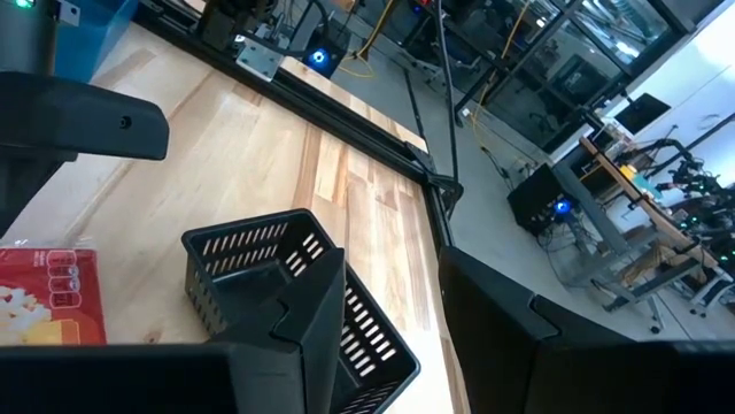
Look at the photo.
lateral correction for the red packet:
left
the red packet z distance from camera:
20.2 centimetres
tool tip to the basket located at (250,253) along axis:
16.4 centimetres
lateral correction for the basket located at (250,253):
left
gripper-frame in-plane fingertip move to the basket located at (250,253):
left by 10.1 centimetres, down by 8.1 centimetres
